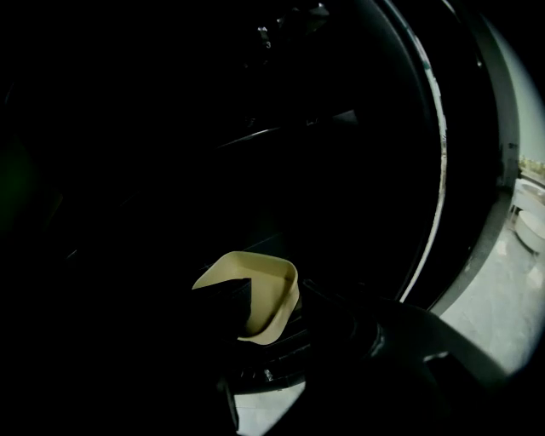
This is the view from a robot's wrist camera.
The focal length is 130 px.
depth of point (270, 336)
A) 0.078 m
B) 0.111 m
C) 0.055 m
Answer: B) 0.111 m
